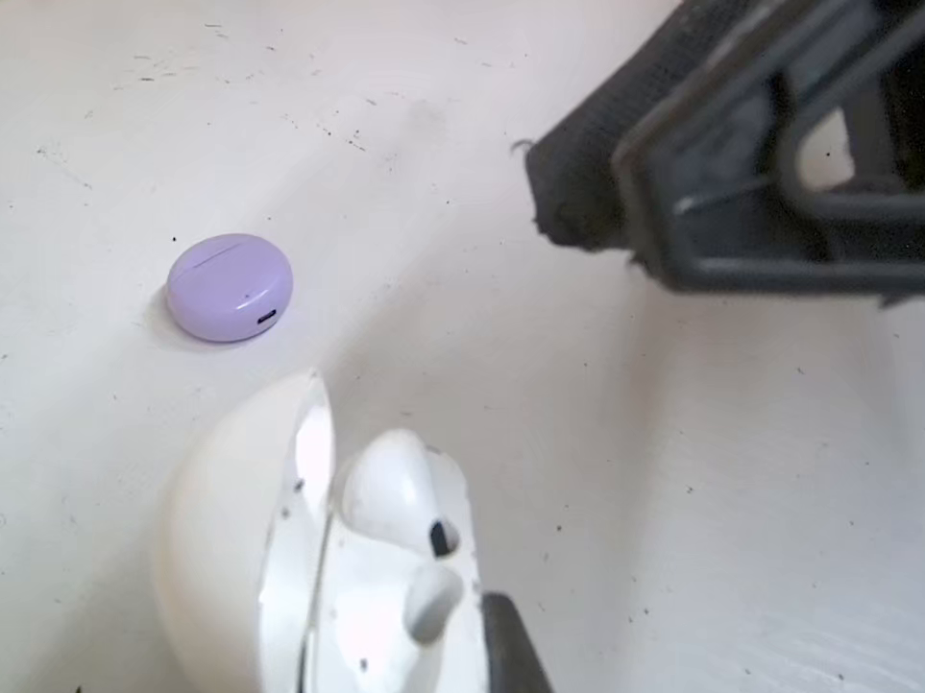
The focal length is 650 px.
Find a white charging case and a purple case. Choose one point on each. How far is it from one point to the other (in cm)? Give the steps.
White charging case: pixel (313, 609), depth ≈ 7.2 cm
Purple case: pixel (230, 276), depth ≈ 25.2 cm
Difference across the image ≈ 6.5 cm
Depth difference = 25.2 - 7.2 = 18.0 cm
Straight-line distance = √(difference across the image² + depth difference²) = √(6.5² + 18.0²) = 19.1 cm
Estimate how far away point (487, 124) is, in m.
0.387
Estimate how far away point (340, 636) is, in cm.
7.0
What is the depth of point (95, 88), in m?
0.420
